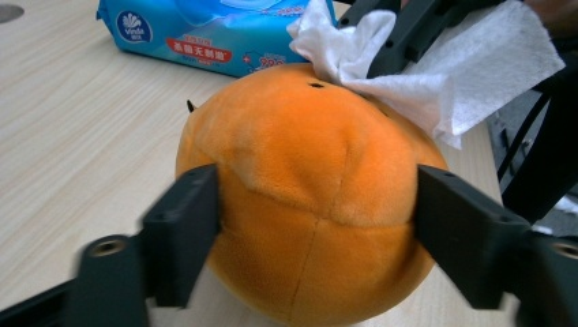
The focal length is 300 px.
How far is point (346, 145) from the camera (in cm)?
8.0
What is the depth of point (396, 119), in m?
0.096
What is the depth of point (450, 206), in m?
0.075
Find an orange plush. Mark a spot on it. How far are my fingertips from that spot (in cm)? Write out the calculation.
Where the fingertips would meet: at (314, 183), depth ~ 11.4 cm
Orange plush: at (318, 256), depth ~ 8.0 cm
Forward = object depth - fingertip depth = 8.0 - 11.4 = -3.4 cm
Right of the fingertips ~ -0.2 cm
Down from the fingertips ~ 1.8 cm
Straight-line distance = sqrt(forward**2 + right**2 + down**2) = sqrt((-3.4)**2 + (-0.2)**2 + 1.8**2) = 3.9 cm
